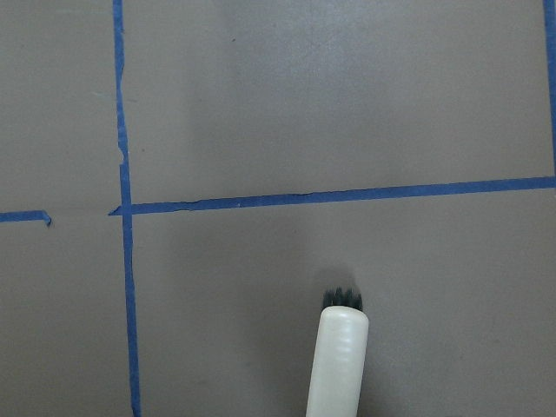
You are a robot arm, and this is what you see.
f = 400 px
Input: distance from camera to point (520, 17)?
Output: 358 millimetres
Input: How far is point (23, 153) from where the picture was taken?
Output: 410 millimetres
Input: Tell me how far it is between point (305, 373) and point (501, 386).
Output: 176 millimetres
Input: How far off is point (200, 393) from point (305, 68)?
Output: 327 millimetres
